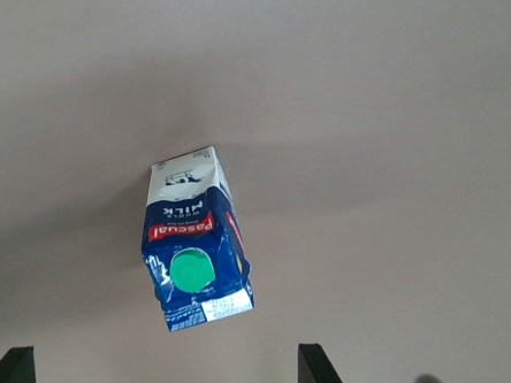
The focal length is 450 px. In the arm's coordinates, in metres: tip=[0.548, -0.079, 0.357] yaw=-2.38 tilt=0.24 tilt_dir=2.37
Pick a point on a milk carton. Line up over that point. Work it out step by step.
Milk carton: pixel (196, 240)
Spot straight below the gripper: (179, 132)
Offset right in the image ≈ 0.014 m
Offset up in the image ≈ -0.041 m
Image right, in the arm's axes = (cos(yaw), sin(yaw)) = (cos(-2.38), sin(-2.38)) = (-0.724, -0.690)
Image up, in the arm's axes = (-sin(yaw), cos(yaw)) = (0.690, -0.724)
Move = offset right × image right + offset up × image up = 0.014 × (-0.724, -0.690) + (-0.041) × (0.690, -0.724) = (-0.038, 0.020) m
Goal = tip + move = (0.548, -0.079) + (-0.038, 0.020) = (0.510, -0.059) m
Length of the move = √((-0.038)² + 0.020²) = 0.043 m
Already lined up (within 0.02 m)? 0.043 ≥ 0.02, so no
